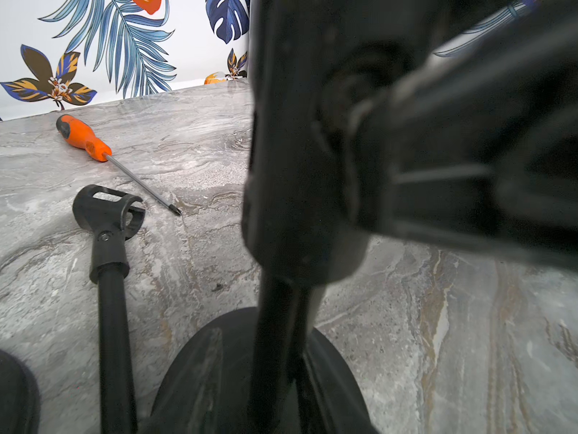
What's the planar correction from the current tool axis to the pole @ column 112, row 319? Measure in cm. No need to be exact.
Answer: 9 cm to the left and 4 cm down.
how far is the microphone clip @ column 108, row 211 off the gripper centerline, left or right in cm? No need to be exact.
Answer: 13 cm to the left.
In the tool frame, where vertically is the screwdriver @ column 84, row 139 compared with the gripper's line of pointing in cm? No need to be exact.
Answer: 2 cm up.
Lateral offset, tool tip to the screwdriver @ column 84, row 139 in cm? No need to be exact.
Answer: 22 cm to the left.
